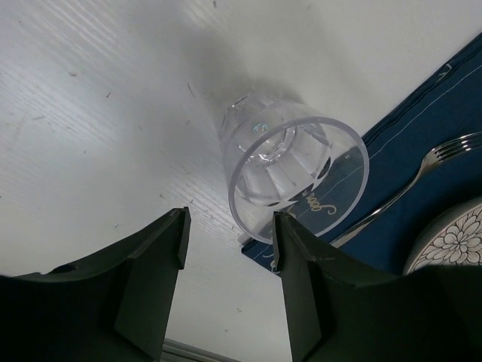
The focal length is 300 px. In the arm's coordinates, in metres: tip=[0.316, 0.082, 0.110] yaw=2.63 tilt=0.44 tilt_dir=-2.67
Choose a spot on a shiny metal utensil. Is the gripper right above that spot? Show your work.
Shiny metal utensil: at (449, 150)
Where the gripper would land: (202, 142)
Offset right in the image ~ 0.245 m
Offset up in the image ~ -0.029 m
Image right, in the arm's axes = (cos(yaw), sin(yaw)) = (cos(2.63), sin(2.63)) = (-0.872, 0.490)
Image up, in the arm's axes = (-sin(yaw), cos(yaw)) = (-0.490, -0.872)
Move = offset right * image right + offset up * image up = 0.245 * (-0.872, 0.490) + (-0.029) * (-0.490, -0.872) = (-0.199, 0.145) m
Goal = tip + move = (0.316, 0.082) + (-0.199, 0.145) = (0.117, 0.227) m
Distance to move = sqrt((-0.199)**2 + 0.145**2) = 0.246 m
Lined up (within 0.02 m)? 0.246 >= 0.02, so no
